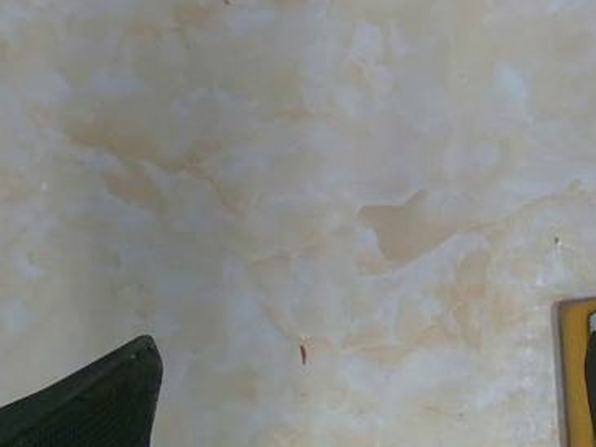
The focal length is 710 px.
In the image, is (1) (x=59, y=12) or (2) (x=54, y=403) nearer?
(2) (x=54, y=403)

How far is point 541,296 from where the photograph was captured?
0.306 metres

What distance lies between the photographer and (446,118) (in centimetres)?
30.2

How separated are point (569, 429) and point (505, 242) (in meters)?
0.092

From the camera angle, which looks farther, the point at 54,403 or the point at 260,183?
the point at 260,183

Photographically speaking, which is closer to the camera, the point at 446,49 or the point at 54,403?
the point at 54,403

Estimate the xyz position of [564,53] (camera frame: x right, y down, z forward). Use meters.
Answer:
(0.117, -0.075, 0.303)

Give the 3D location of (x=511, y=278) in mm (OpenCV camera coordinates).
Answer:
(95, 24, 305)

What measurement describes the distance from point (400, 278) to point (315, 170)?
59mm

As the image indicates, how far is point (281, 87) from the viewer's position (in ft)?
0.980

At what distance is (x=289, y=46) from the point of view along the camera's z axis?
0.979 feet

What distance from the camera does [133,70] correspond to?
0.972ft

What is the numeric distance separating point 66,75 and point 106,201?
5.2cm

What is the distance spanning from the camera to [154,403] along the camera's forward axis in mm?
147

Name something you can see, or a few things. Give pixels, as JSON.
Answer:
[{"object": "card holder", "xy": [573, 405]}]

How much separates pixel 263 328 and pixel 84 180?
94 mm

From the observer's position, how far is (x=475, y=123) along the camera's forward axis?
0.302m

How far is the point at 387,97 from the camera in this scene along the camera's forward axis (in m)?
0.301
